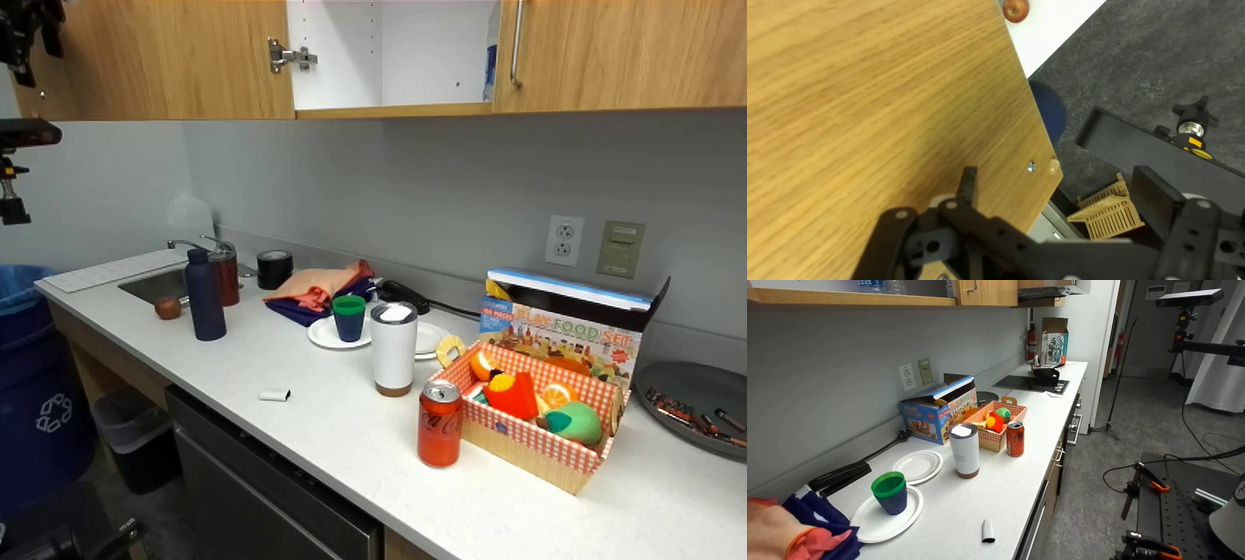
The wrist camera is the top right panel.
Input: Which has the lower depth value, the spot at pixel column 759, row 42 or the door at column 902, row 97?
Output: The spot at pixel column 759, row 42 is nearer the lens.
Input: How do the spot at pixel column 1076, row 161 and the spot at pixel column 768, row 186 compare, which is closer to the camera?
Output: Pretty sure it's the spot at pixel column 768, row 186.
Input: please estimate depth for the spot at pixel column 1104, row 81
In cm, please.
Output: The depth is 167.5 cm.
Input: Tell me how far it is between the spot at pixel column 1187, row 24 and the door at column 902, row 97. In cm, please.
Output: Around 160.0 cm.
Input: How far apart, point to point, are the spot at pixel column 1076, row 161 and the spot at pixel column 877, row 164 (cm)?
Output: Approximately 206.9 cm.
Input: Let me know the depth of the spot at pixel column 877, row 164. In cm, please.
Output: Around 12.9 cm.
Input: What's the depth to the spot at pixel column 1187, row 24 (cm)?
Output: The depth is 133.1 cm.
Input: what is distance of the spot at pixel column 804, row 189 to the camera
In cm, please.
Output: Maybe 10.9 cm.
